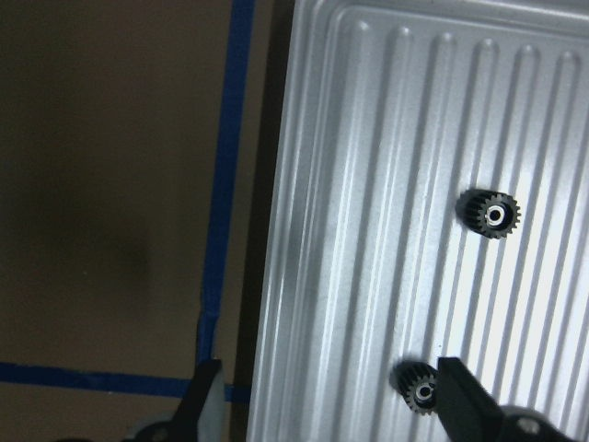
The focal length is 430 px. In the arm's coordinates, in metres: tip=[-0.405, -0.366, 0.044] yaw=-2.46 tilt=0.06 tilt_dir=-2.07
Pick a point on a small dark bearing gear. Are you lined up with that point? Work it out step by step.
Small dark bearing gear: pixel (490, 212)
Going straight down, the gripper lands at: (315, 331)
Error right in the picture ≈ 0.082 m
Error up in the picture ≈ 0.056 m
Picture right, in the arm's axes = (cos(yaw), sin(yaw)) = (cos(-2.46), sin(-2.46)) = (-0.777, -0.630)
Picture up, in the arm's axes = (-sin(yaw), cos(yaw)) = (0.630, -0.777)
Move = error right · picture right + error up · picture up = 0.082 · (-0.777, -0.630) + 0.056 · (0.630, -0.777) = (-0.028, -0.095) m
Goal = tip + move = (-0.405, -0.366) + (-0.028, -0.095) = (-0.433, -0.461) m
Distance to move = √((-0.028)² + (-0.095)²) = 0.099 m
Lined up (within 0.02 m)? 0.099 ≥ 0.02, so no
